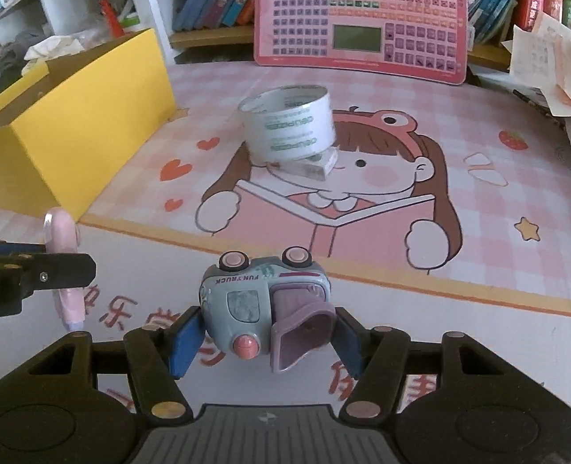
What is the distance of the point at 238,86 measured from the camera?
429mm

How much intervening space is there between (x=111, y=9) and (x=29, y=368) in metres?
0.74

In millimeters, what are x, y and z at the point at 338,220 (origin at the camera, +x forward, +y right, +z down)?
(244, 39, -9)

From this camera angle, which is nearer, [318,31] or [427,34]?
[427,34]

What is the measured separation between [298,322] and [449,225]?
0.17 m

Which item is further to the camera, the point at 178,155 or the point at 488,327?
the point at 178,155

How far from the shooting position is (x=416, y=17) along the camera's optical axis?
36.7 centimetres

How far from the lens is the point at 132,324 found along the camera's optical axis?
200 mm

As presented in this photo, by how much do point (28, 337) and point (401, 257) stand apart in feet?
0.95

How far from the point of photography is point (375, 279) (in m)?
0.21

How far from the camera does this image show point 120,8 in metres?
0.67

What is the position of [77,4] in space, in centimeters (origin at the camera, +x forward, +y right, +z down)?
(65.1, -59.1, -67.2)

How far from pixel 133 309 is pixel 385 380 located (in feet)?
0.63

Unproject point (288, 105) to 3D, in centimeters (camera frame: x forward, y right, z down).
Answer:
(31.9, 0.4, -12.8)

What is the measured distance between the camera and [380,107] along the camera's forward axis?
35.5 centimetres

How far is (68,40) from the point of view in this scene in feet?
1.47

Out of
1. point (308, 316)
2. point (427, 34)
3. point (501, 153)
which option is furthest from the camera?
point (427, 34)

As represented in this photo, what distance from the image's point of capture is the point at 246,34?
0.50m

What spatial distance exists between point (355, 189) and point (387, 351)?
0.20m

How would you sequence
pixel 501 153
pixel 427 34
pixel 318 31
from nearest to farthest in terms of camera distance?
pixel 501 153, pixel 427 34, pixel 318 31

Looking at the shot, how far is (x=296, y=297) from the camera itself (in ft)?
0.42

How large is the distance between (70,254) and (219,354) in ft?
0.34
